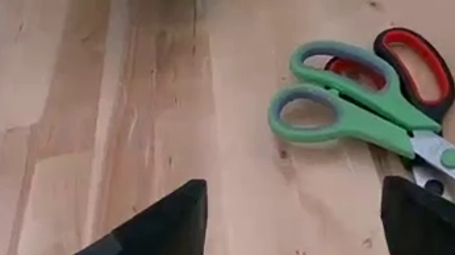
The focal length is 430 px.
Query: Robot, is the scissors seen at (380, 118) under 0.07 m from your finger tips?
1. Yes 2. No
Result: 2. No
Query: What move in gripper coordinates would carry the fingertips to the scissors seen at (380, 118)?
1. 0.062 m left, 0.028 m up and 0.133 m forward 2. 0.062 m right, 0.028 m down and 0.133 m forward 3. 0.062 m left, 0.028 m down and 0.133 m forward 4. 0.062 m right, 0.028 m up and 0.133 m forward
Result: 2. 0.062 m right, 0.028 m down and 0.133 m forward
